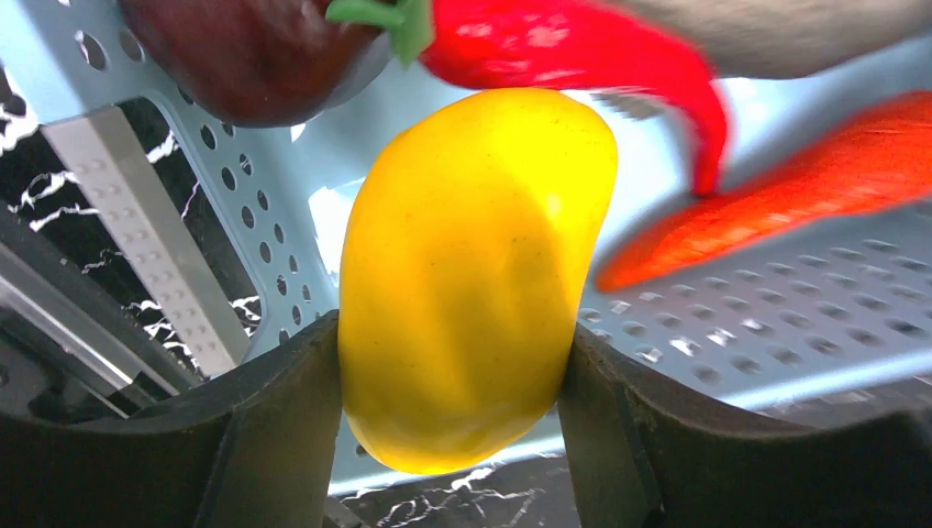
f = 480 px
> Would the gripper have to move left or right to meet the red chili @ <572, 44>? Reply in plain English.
Right, that's it.
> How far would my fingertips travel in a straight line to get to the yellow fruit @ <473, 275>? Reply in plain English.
48 millimeters, roughly.
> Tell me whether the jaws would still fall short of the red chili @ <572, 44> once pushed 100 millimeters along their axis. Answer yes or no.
No
